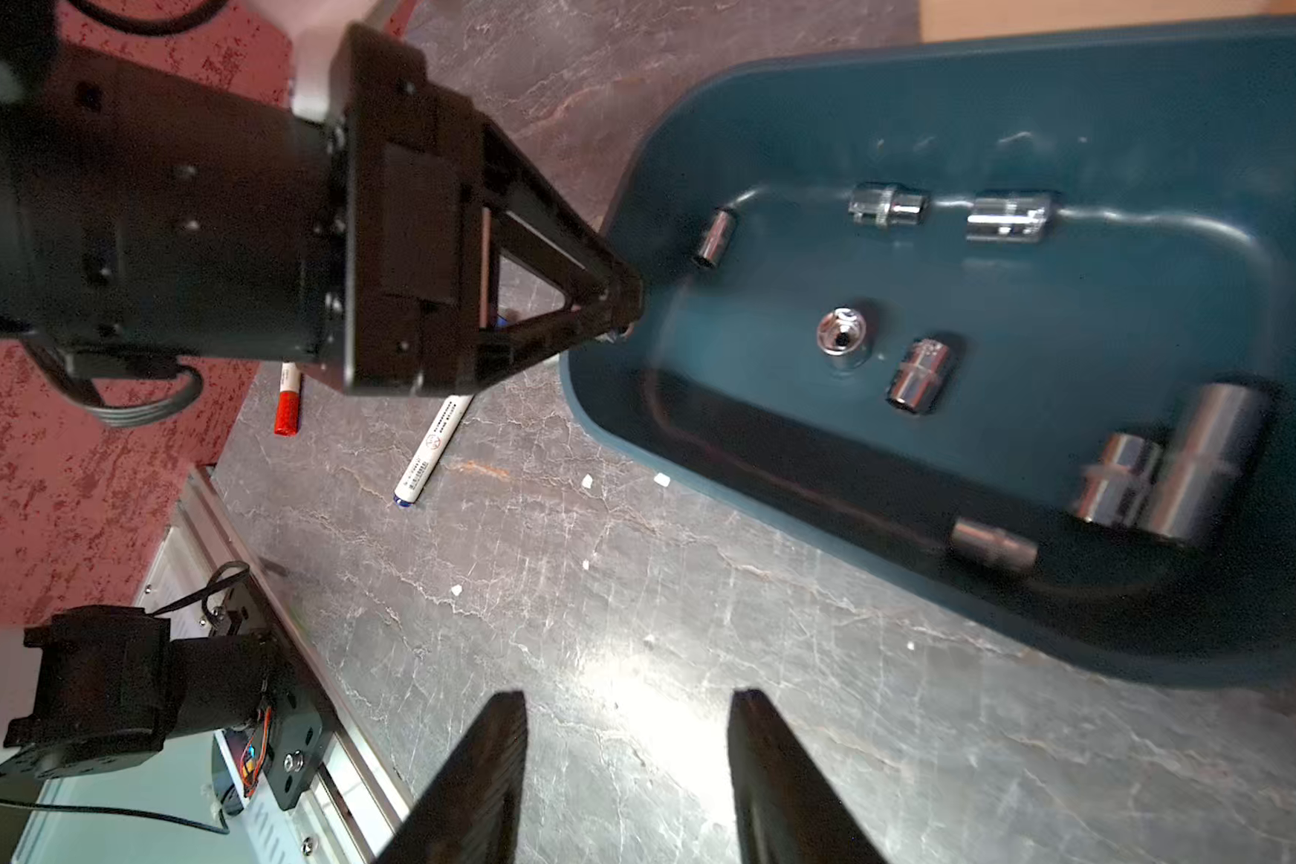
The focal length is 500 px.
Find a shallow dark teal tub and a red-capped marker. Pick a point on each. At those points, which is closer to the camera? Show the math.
Shallow dark teal tub: at (1180, 128), depth ≈ 15.6 cm
Red-capped marker: at (288, 403), depth ≈ 48.2 cm
Comparison: 15.6 < 48.2
Closer to the camera: shallow dark teal tub
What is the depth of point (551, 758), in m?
0.26
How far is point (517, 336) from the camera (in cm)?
15.2
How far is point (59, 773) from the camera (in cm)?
29.1
